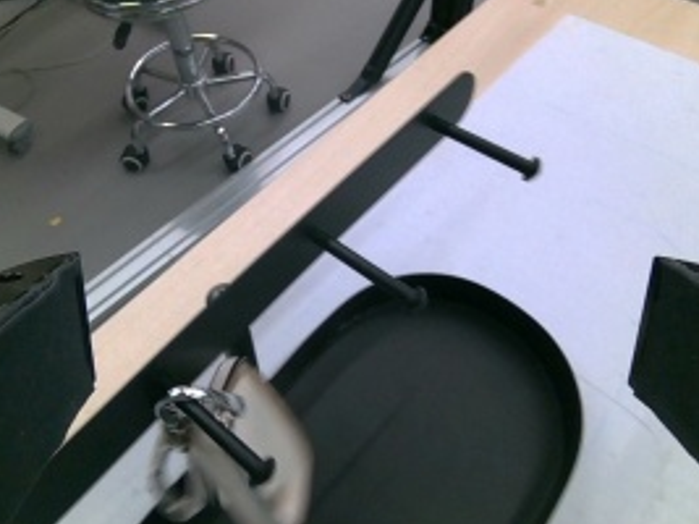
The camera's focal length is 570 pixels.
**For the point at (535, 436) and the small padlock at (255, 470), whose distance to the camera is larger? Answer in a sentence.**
That's the point at (535, 436).

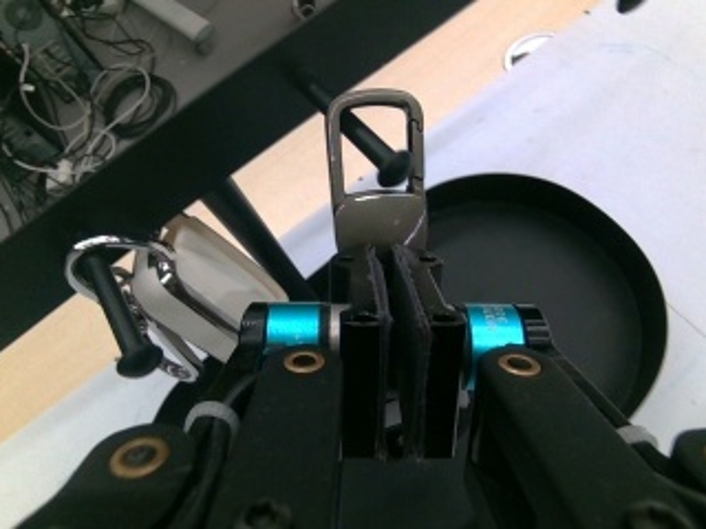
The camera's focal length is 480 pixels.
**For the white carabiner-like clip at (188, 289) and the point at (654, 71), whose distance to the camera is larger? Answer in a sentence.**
That's the point at (654, 71).

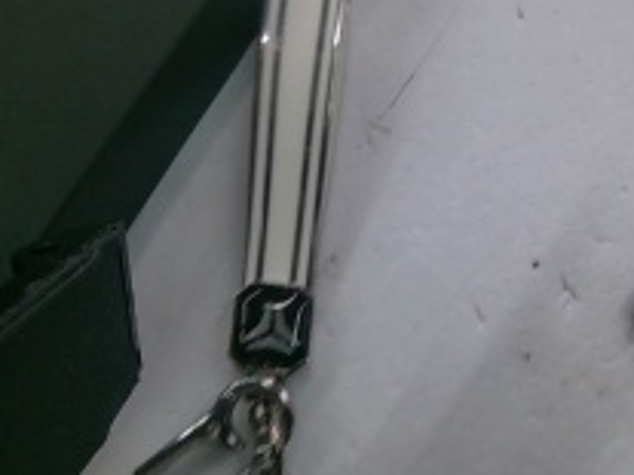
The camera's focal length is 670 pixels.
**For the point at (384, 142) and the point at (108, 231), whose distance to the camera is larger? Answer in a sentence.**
That's the point at (384, 142).

